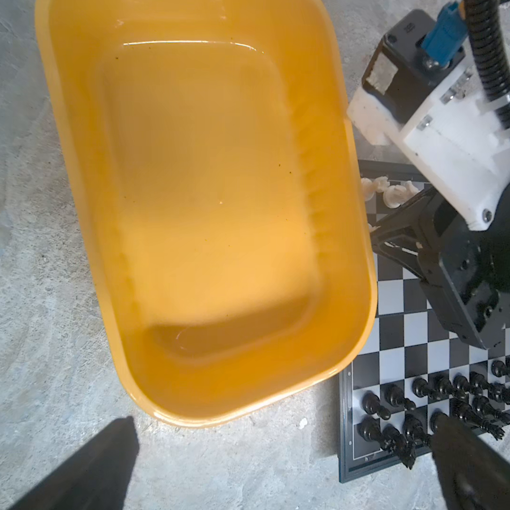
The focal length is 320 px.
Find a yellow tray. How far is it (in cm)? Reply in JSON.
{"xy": [188, 47], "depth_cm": 23.3}
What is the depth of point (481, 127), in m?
0.14
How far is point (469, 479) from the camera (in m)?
0.08
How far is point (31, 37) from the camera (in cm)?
19.9
